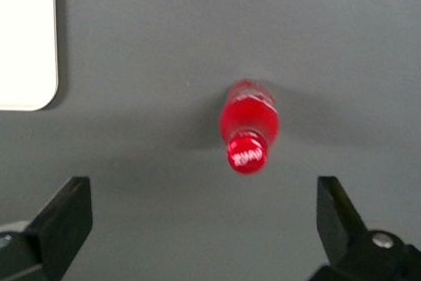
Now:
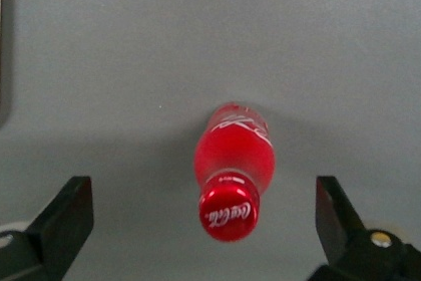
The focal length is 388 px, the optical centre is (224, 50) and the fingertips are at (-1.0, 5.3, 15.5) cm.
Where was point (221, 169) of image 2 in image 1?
[240, 127]
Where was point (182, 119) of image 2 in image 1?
[206, 93]
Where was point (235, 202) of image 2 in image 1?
[251, 148]
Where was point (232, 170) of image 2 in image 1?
[248, 128]
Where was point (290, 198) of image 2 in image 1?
[293, 153]
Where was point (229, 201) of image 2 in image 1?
[247, 148]
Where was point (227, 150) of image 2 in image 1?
[243, 114]
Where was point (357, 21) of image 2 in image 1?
[346, 11]
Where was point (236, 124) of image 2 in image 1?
[249, 97]
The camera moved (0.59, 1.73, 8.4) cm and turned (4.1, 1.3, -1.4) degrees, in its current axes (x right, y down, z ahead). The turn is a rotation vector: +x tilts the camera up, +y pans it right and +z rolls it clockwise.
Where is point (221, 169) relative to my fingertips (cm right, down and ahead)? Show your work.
Match in image 1: (240, 127)
Lens distortion: small
Without the rotation = (240, 127) rotated by (-4.1, -1.3, 1.4) degrees = (229, 157)
Shift in y = 157 - 169 = -12 px
Pixels from centre = 157 - 50 = 107 px
Depth = (focal length * move down - pixels from centre * move ahead) / shift = (388 * 1.73 - 107 * 8.4) / (-12) = (671.24 - 898.8) / (-12) = -227.56 / (-12) = 19.0 cm
Right of the camera = (x - centre x) * depth / focal length = (221 - 224) * 19.0 / 388 = -0.1 cm
Down from the camera = (y - centre y) * depth / focal length = (169 - 50) * 19.0 / 388 = 5.8 cm
From the fingertips = (right, down, depth) - fingertips = (-0.1, 5.8, 19.0) - (-1.0, 5.3, 15.5) = (0.9, 0.5, 3.5) cm
Is that point where the fingertips would close? no
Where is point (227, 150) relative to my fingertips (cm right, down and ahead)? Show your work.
Match in image 1: (243, 114)
Lens distortion: small
Without the rotation = (243, 114) rotated by (-4.1, -1.3, 1.4) degrees = (232, 143)
Shift in y = 143 - 150 = -7 px, too small to triangulate
Depth ≈ 21.5 cm
Right of the camera = (x - centre x) * depth / focal length = (227 - 224) * 21.5 / 388 = 0.2 cm
Down from the camera = (y - centre y) * depth / focal length = (150 - 50) * 21.5 / 388 = 5.5 cm
From the fingertips = (right, down, depth) - fingertips = (0.2, 5.5, 21.5) - (-1.0, 5.3, 15.5) = (1.2, 0.2, 6.0) cm
Is that point where the fingertips would close? no
